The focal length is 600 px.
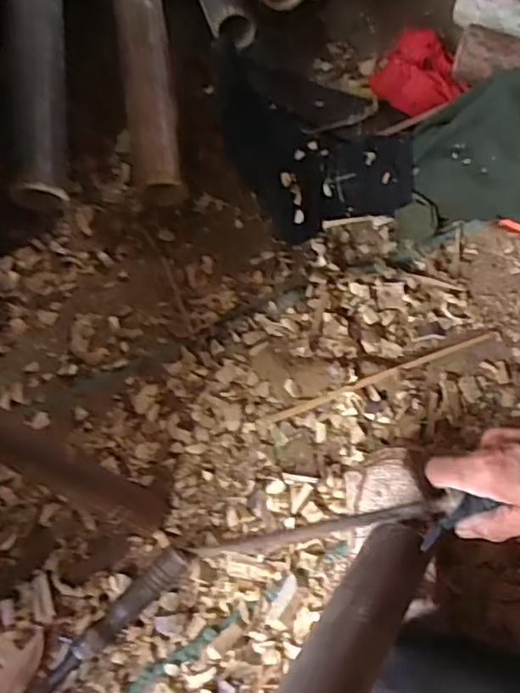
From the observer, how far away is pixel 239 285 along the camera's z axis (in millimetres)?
683

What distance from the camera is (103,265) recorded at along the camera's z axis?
0.718 m

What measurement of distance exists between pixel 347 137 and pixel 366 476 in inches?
17.34

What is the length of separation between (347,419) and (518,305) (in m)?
0.229

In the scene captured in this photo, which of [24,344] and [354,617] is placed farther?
[24,344]

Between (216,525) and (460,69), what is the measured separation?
60.7 centimetres

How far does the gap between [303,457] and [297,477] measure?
0.024 m

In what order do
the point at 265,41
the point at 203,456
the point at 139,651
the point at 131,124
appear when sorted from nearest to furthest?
the point at 139,651, the point at 203,456, the point at 131,124, the point at 265,41

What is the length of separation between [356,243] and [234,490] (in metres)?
0.308

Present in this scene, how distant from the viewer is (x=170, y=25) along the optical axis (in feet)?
2.599

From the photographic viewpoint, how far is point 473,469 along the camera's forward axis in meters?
0.399

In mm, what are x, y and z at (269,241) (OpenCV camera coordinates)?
(18, -117, 699)

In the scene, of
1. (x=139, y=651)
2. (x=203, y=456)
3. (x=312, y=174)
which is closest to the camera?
(x=139, y=651)

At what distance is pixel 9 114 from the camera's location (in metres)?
0.812

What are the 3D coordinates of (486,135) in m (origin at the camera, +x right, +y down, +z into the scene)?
(0.207, -0.190, 0.524)

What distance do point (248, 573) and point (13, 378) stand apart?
315 millimetres

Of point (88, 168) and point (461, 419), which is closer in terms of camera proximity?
point (461, 419)

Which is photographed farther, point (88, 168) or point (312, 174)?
point (88, 168)

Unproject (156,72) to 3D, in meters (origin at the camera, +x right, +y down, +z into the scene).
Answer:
(-0.106, -0.307, 0.737)

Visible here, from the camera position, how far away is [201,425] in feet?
2.012

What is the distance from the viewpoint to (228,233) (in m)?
0.718

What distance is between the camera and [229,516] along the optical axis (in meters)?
0.571

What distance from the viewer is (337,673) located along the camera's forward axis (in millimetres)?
361
